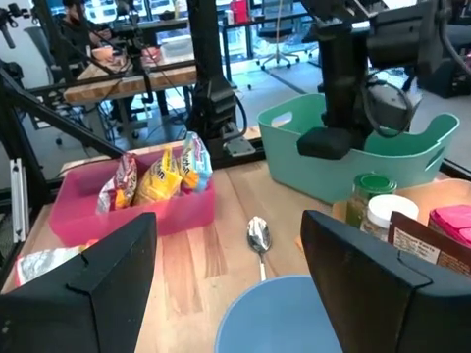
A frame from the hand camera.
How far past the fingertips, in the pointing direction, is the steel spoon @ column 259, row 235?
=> around 29.3 centimetres
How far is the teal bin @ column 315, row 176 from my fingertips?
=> around 42.2 centimetres
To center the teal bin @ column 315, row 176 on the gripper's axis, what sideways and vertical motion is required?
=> 15.9 centimetres to the right; 12.3 centimetres down
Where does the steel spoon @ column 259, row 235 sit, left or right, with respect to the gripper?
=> right
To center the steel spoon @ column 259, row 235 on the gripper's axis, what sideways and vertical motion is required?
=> 6.3 centimetres to the right; 18.2 centimetres down
